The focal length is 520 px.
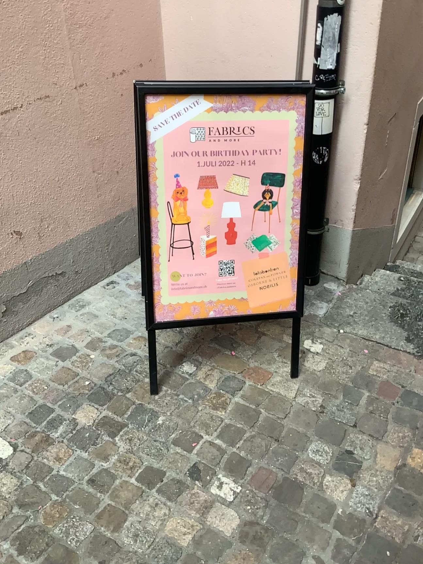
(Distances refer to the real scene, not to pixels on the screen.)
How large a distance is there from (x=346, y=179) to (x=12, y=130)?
4.88 ft

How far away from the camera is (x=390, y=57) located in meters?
2.73

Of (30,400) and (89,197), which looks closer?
(30,400)

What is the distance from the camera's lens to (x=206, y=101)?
1804 mm

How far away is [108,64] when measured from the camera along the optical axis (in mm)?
2300

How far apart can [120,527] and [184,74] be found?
6.78 feet

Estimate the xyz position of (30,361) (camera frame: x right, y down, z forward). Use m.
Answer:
(-0.76, 0.33, 2.19)

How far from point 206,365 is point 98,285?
80 centimetres

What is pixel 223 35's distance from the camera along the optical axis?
2385mm

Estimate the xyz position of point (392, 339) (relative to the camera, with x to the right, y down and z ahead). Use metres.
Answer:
(0.84, 0.26, 2.43)

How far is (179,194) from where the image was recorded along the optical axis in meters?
1.88

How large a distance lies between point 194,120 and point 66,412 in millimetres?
1165

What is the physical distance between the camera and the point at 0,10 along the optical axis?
5.88ft

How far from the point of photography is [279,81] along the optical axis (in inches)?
73.9

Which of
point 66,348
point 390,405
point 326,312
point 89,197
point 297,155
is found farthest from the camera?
point 326,312

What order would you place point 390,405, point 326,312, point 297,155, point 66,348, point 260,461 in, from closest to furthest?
point 260,461 < point 297,155 < point 390,405 < point 66,348 < point 326,312

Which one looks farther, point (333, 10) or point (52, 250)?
point (52, 250)

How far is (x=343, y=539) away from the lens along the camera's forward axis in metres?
1.59

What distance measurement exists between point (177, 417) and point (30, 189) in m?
1.10

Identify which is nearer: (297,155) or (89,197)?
(297,155)

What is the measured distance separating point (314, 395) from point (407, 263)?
2.12 m

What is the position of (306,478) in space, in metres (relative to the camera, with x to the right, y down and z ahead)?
(0.32, 0.65, 1.76)

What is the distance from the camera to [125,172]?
2.58 meters
